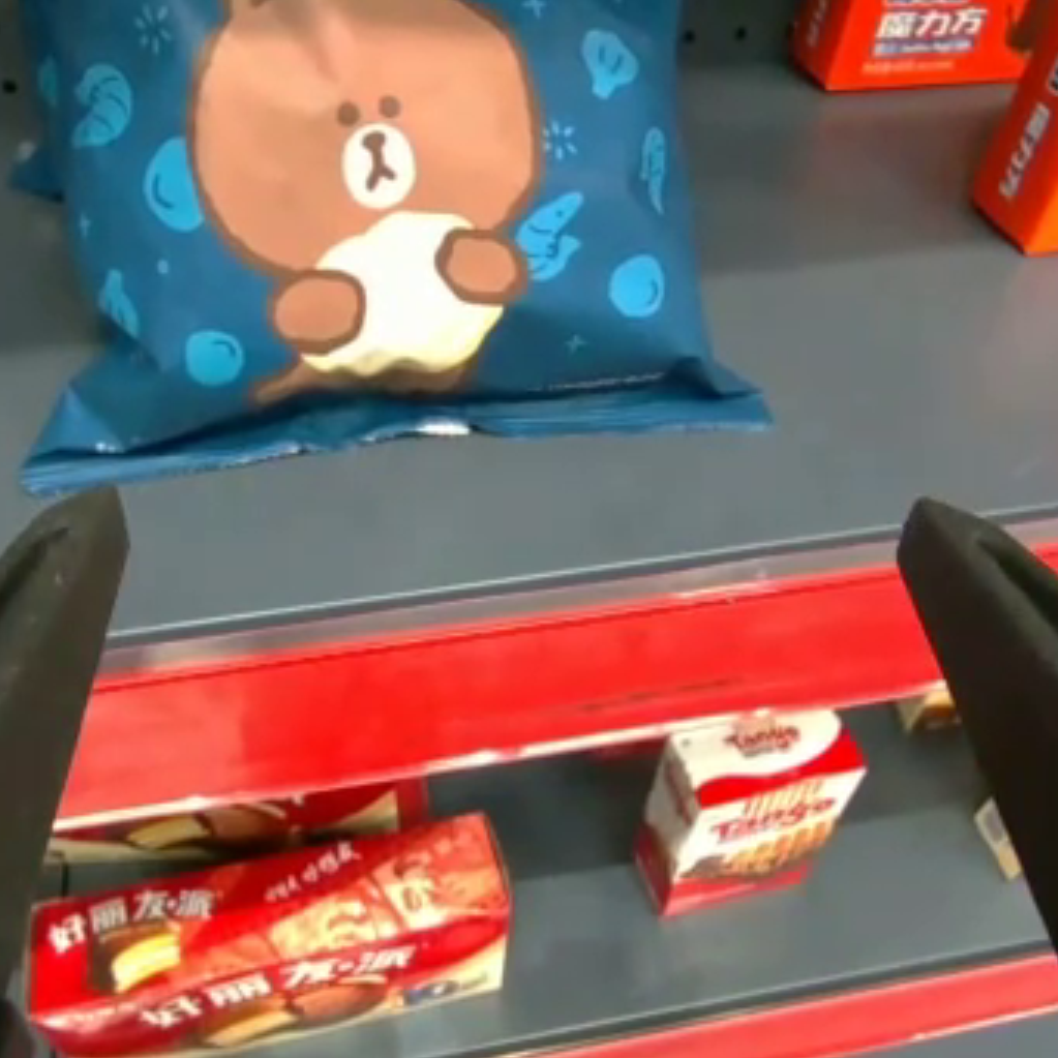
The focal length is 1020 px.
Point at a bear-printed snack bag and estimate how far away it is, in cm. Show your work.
Location: (376, 200)
Opposite edges: (72, 245), (690, 245)
Size in the image = 690 − 72 = 618 px
Real size ≈ 16.4 cm
Depth = focal length × real size ÷ size in the image = 1020 × 16.4 ÷ 618 = 27.1 cm
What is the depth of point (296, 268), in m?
0.249
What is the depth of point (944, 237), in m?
0.377
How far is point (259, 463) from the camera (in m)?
0.295
